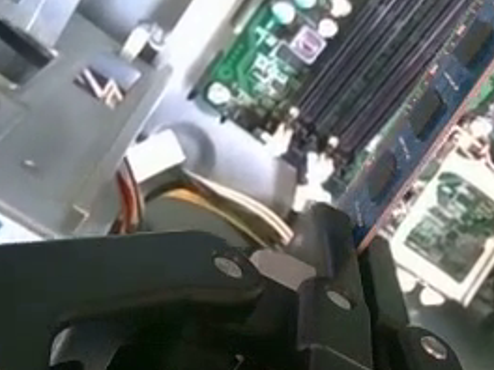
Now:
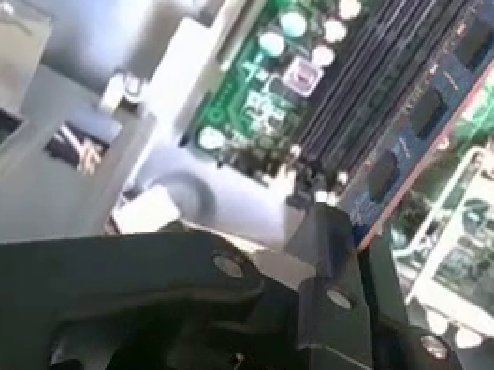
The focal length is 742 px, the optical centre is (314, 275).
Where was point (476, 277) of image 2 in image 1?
[443, 246]
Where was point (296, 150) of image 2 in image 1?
[295, 112]
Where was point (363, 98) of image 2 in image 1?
[360, 71]
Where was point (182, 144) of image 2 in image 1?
[190, 97]
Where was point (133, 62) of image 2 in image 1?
[157, 15]
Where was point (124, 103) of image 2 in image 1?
[145, 51]
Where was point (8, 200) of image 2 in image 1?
[47, 117]
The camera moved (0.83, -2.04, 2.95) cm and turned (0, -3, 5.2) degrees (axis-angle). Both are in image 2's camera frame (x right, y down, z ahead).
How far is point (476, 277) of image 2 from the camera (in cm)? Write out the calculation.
Same point in image 1: (443, 246)
Lens distortion: small
Without the rotation = (443, 246) rotated by (0, 3, -5.2) degrees = (480, 232)
Shift in y = 232 - 277 = -45 px
Pixels from centre = 232 - 275 = -43 px
Depth = (focal length * move down - pixels from centre * move ahead) / shift = (742 * (-2.04) - (-43) * 2.95) / (-45) = (-1513.68 - (-126.85)) / (-45) = -1386.83 / (-45) = 30.8 cm
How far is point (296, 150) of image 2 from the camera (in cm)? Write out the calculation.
Same point in image 1: (295, 112)
Lens distortion: small
Without the rotation = (295, 112) rotated by (0, 3, -5.2) degrees = (319, 113)
Shift in y = 113 - 150 = -37 px
Pixels from centre = 113 - 275 = -162 px
Depth = (focal length * move down - pixels from centre * move ahead) / shift = (742 * (-2.04) - (-162) * 2.95) / (-37) = (-1513.68 - (-477.9)) / (-37) = -1035.78 / (-37) = 28.0 cm
